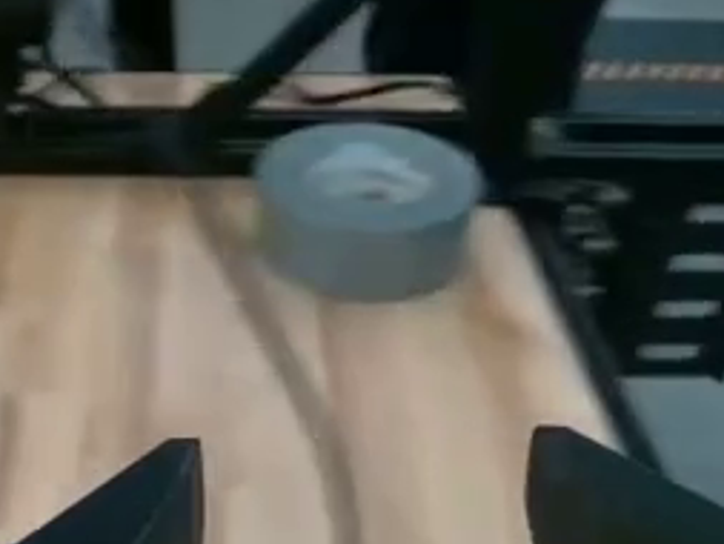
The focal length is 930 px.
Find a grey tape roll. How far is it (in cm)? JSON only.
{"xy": [367, 187], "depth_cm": 56.9}
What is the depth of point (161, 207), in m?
0.624
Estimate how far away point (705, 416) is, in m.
1.556
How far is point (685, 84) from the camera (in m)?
2.578
